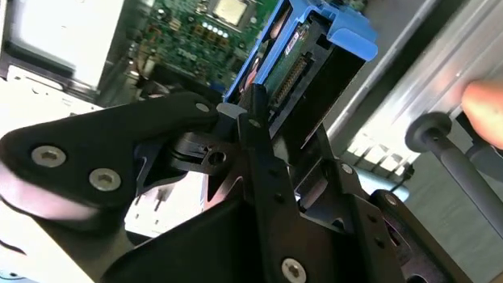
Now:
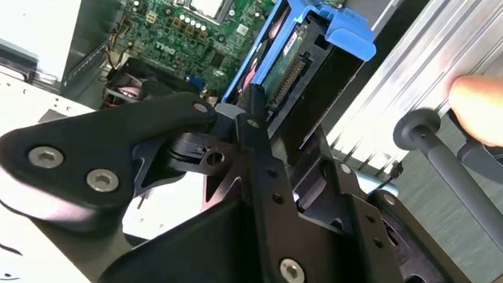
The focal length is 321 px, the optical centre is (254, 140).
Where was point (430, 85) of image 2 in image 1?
[443, 89]
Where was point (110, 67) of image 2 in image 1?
[136, 74]
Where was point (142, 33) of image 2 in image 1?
[165, 40]
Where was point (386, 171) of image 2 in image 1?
[397, 173]
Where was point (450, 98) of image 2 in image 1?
[463, 101]
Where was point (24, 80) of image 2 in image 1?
[62, 89]
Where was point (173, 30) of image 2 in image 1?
[195, 37]
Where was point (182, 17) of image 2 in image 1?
[204, 24]
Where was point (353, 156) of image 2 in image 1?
[365, 158]
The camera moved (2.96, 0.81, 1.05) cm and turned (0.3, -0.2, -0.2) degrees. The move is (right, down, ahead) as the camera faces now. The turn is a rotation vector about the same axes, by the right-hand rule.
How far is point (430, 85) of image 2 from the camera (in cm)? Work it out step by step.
Match in image 1: (443, 89)
Lens distortion: small
Corrected for the turn = (443, 89) rotated by (-0.3, 0.2, 0.2) degrees = (445, 91)
Parallax in x = 445 − 430 = 15 px
Pixels from centre = 445 − 254 = 191 px
Depth = (focal length × move right − pixels from centre × move ahead) / parallax = (321 × 2.96 − 191 × 1.05) / 15 = (950.16 − 200.55) / 15 = 749.61 / 15 = 50.0 cm
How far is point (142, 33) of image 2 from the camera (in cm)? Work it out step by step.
Match in image 1: (165, 40)
Lens distortion: small
Corrected for the turn = (165, 40) rotated by (-0.3, 0.2, 0.2) degrees = (167, 42)
Parallax in x = 167 − 142 = 25 px
Pixels from centre = 167 − 254 = -87 px
Depth = (focal length × move right − pixels from centre × move ahead) / parallax = (321 × 2.96 − (-87) × 1.05) / 25 = (950.16 − (-91.35)) / 25 = 1041.51 / 25 = 41.7 cm
